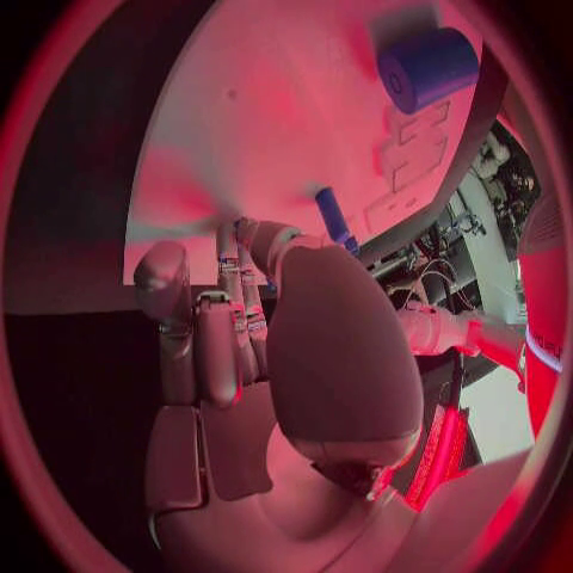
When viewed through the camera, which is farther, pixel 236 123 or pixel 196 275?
pixel 196 275

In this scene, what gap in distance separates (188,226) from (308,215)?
115 mm

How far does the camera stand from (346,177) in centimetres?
12.7

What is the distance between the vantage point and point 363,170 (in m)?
0.124

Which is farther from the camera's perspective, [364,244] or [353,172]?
[364,244]

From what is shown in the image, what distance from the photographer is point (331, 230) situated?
0.387 feet

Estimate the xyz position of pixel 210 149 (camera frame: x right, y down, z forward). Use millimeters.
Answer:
(-38, -58, 68)

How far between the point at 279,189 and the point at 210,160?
5.6cm

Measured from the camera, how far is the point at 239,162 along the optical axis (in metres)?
0.083

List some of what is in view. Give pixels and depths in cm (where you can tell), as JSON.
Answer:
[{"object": "thick cylinder", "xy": [429, 66]}, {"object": "single peg", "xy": [334, 217], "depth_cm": 11.6}]

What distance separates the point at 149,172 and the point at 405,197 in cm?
28.7

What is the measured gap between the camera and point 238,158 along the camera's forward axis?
8.0 centimetres

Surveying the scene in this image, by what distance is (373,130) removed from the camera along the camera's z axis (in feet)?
0.287

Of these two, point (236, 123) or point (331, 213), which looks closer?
point (236, 123)

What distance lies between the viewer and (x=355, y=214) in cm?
19.7

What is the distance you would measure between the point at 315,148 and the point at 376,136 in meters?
0.056

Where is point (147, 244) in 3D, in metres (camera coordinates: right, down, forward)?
(-0.110, -0.027, 0.101)

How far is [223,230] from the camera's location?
0.122 meters
